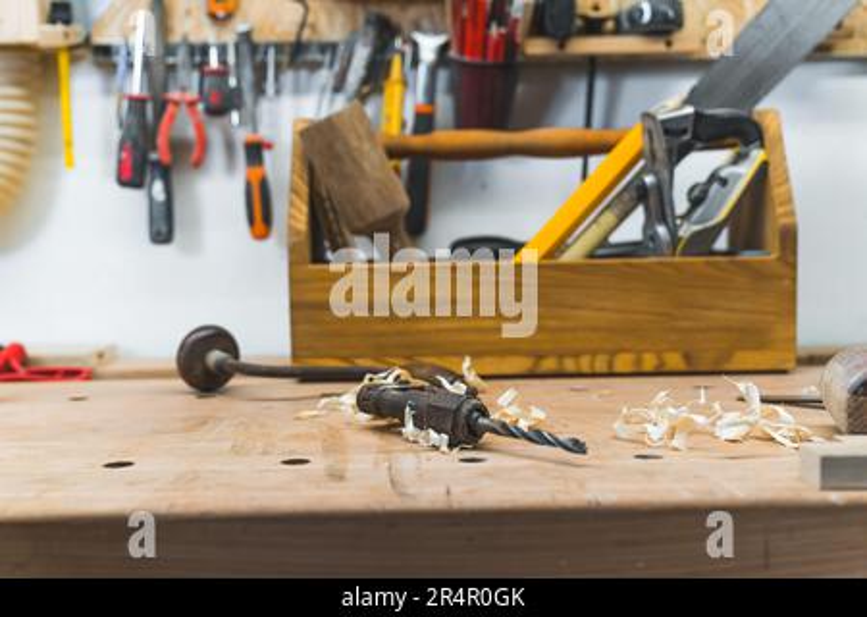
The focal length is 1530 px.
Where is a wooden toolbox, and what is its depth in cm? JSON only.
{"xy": [582, 301], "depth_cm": 141.9}
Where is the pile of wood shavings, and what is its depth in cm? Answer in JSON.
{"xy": [709, 421], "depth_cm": 120.4}
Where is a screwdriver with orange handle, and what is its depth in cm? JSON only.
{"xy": [253, 141], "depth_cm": 166.4}
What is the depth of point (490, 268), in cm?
140.9
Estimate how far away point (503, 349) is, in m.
1.44
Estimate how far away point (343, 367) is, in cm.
139.3
